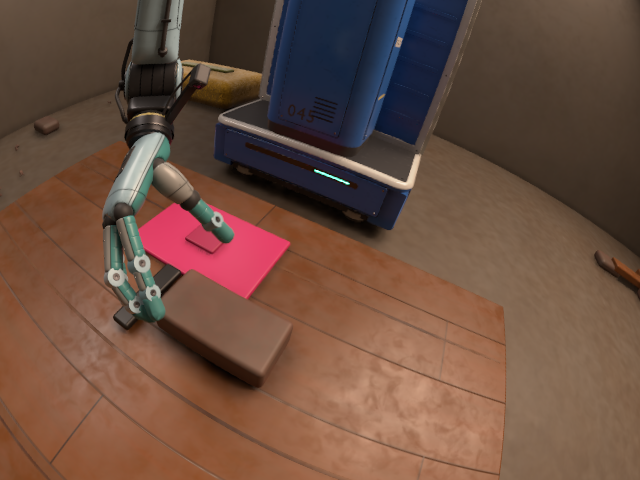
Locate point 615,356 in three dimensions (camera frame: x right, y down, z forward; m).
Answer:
(1.000, 0.394, 0.633)

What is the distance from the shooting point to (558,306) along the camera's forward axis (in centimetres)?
75.9

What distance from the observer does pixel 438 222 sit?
93.4cm

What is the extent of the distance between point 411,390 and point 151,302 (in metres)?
0.398

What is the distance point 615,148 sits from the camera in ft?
3.915

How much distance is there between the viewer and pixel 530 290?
78.5 centimetres

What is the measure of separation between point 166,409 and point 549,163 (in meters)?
2.092

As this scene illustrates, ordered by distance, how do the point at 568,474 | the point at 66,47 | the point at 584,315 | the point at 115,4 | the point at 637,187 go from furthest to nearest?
the point at 637,187
the point at 115,4
the point at 66,47
the point at 584,315
the point at 568,474

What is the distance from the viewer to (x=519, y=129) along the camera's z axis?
1450mm

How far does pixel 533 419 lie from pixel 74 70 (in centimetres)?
214.0

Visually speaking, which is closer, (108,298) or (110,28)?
(108,298)

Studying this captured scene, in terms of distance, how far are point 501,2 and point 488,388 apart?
1.798 m

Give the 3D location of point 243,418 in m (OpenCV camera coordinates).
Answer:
(-0.102, 0.239, 0.353)

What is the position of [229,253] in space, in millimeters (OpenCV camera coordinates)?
(-169, 25, 554)

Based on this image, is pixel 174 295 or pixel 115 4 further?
pixel 115 4

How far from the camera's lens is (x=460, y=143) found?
1655 millimetres

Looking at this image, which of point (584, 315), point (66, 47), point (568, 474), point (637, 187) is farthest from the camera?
point (637, 187)

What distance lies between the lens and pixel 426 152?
140.9 centimetres

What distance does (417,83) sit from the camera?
2.381 feet

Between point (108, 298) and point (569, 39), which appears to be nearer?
point (108, 298)

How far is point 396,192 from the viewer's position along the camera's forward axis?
69.4cm

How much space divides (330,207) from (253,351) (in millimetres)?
547

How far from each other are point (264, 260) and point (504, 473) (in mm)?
619
